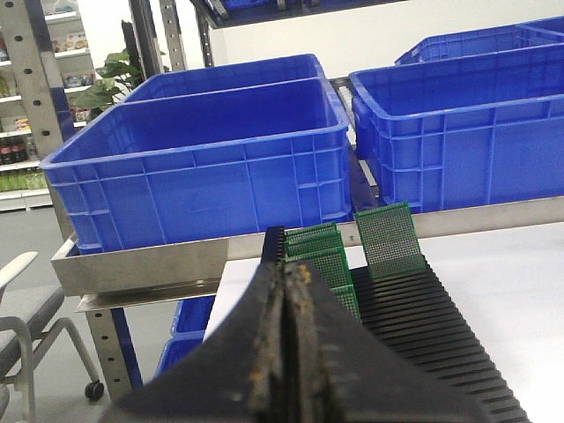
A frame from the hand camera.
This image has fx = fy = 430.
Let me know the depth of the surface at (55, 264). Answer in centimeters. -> ~65.0 cm.
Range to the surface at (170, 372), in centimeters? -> ~6.6 cm.
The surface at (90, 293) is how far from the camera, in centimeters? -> ~67.4 cm.
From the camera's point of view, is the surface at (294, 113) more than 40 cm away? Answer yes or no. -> Yes.
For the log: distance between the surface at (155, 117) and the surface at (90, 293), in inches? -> ~14.7 in.
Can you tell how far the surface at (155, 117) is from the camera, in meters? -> ~0.880 m.
